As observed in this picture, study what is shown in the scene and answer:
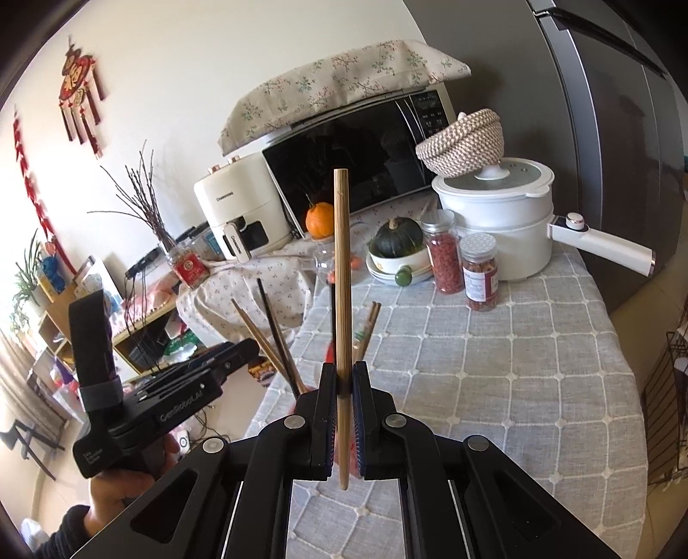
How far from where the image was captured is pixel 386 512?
22.8 cm

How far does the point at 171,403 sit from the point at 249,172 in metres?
0.655

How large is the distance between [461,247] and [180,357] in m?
1.007

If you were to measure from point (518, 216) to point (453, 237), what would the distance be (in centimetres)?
11.8

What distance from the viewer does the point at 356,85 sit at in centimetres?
43.1

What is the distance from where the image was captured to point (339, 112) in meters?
0.481

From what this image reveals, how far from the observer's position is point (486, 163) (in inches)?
13.48

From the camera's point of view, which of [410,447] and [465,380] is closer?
[410,447]

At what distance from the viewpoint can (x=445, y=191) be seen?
0.389 meters

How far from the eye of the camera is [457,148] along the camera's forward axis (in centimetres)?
34.5

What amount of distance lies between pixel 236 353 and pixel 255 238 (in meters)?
0.566

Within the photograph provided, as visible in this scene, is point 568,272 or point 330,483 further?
point 568,272

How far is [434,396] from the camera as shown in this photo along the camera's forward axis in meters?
0.329

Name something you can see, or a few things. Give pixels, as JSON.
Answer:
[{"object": "upright wooden chopstick", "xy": [342, 279]}]

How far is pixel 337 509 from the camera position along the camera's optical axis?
249mm

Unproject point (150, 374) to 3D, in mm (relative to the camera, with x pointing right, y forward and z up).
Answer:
(-923, 966, -341)

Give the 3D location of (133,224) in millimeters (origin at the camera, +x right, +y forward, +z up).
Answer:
(-916, 836, 336)

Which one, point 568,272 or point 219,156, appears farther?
point 219,156
